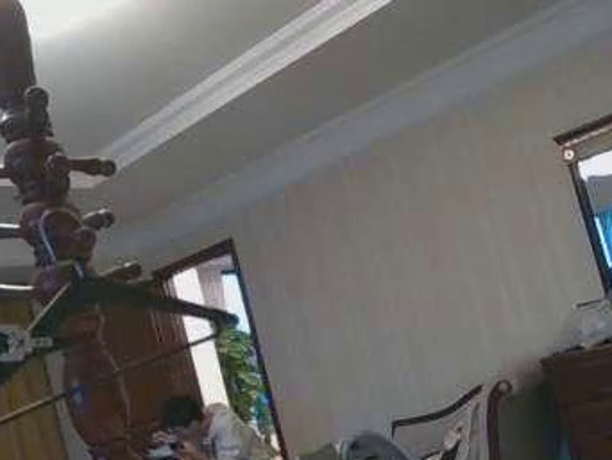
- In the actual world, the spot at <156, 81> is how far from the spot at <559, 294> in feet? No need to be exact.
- ~7 feet.
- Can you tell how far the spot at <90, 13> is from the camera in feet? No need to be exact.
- ~9 feet.
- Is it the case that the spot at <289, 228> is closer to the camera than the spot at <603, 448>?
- Nope.
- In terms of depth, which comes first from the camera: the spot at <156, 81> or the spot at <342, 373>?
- The spot at <156, 81>.
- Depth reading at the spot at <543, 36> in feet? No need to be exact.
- ~12 feet.
